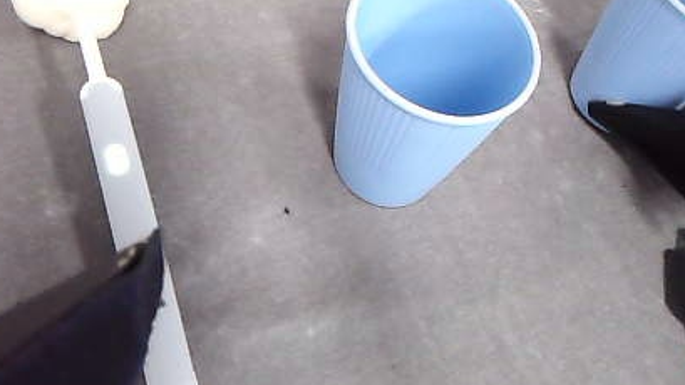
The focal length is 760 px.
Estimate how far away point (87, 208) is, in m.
0.344
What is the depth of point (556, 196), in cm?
41.6
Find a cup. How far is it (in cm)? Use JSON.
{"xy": [441, 57], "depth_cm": 37.6}
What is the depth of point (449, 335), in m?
0.358
